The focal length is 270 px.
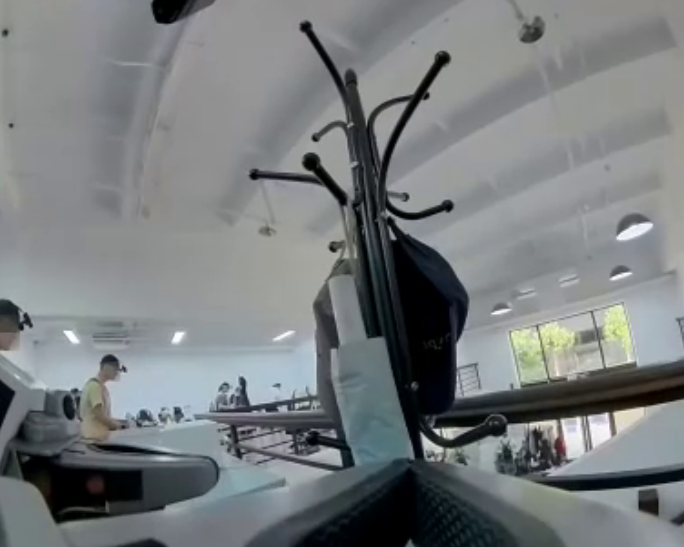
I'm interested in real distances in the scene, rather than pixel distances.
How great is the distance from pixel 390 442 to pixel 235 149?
369.4cm

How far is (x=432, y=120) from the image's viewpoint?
3080 millimetres

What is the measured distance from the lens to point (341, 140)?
3.300 meters

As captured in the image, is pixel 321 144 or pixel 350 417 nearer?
pixel 350 417

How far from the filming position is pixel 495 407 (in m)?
0.568

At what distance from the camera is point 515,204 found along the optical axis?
4.080 metres

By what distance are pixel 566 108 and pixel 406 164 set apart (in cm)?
219.5

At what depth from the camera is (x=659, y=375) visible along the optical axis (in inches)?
11.92

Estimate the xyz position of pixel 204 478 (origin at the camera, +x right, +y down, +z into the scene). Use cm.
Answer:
(-9.6, 12.4, 14.3)

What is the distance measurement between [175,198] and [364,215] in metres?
4.182

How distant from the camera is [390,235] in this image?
16.33 inches

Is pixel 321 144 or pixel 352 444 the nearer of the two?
pixel 352 444

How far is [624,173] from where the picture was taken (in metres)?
2.988

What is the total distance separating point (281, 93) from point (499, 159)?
2.882 m

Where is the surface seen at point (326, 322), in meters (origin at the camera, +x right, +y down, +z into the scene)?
(-0.025, 0.074, 0.420)

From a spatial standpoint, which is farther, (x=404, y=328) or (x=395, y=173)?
(x=395, y=173)

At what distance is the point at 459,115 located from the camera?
9.762ft

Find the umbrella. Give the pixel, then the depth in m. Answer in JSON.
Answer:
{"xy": [353, 377], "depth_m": 0.285}
